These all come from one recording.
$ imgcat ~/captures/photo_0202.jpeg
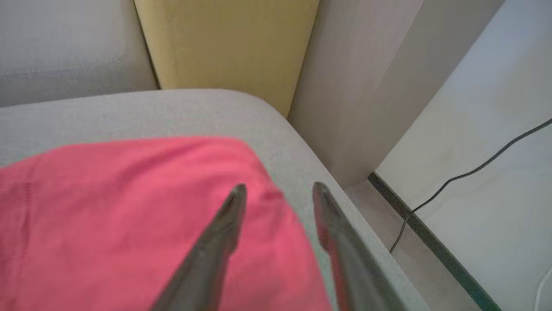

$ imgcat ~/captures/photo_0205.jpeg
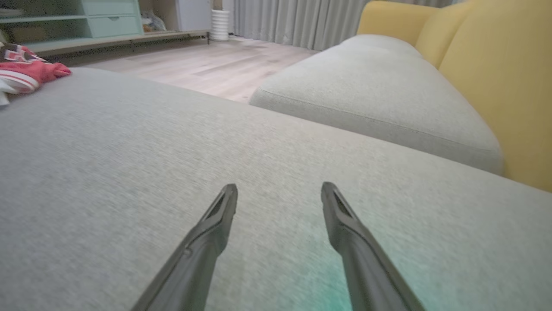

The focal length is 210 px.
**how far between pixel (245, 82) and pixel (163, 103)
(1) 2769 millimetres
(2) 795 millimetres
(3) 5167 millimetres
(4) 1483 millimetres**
4

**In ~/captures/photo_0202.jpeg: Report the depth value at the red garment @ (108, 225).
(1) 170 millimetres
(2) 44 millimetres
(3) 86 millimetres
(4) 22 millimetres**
1

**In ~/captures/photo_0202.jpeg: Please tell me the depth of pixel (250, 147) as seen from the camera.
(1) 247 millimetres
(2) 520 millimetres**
1

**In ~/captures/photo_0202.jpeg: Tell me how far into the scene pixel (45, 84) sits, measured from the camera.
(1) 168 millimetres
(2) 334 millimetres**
2

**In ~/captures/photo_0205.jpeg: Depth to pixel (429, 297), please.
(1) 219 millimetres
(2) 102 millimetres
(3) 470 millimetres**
2

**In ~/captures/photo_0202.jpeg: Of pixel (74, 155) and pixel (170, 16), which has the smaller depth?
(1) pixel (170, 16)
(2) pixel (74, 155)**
2

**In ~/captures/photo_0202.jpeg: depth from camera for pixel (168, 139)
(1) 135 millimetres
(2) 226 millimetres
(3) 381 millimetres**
2

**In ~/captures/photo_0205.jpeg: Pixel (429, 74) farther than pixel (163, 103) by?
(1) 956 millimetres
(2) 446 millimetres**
2

